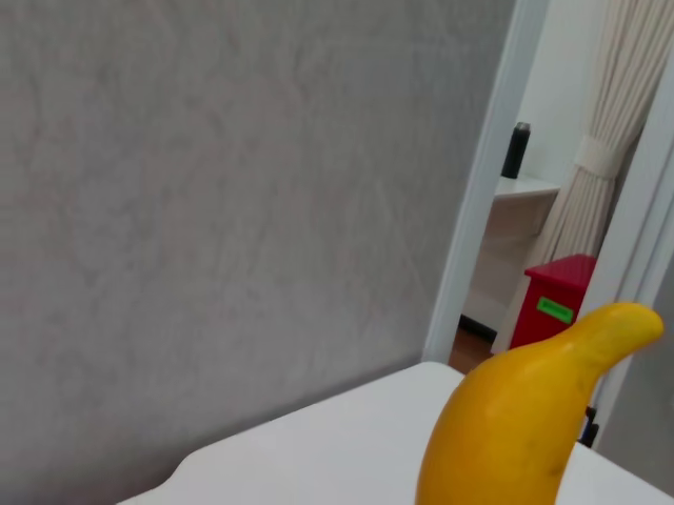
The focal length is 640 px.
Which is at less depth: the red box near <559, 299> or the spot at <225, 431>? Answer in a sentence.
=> Depth-wise, of the red box near <559, 299> and the spot at <225, 431>, the nearer is the spot at <225, 431>.
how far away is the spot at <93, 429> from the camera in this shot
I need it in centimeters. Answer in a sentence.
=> The camera sees the spot at <93, 429> at a depth of 52.0 centimeters.
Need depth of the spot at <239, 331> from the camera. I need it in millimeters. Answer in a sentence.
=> Along the camera's viewing axis, the spot at <239, 331> is 602 millimeters out.
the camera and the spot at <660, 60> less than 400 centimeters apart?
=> Yes.
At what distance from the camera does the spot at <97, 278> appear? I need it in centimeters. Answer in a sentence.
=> In camera coordinates, the spot at <97, 278> has a depth of 47.2 centimeters.
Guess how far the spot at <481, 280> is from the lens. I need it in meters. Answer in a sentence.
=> From the lens, the spot at <481, 280> is about 2.750 meters away.
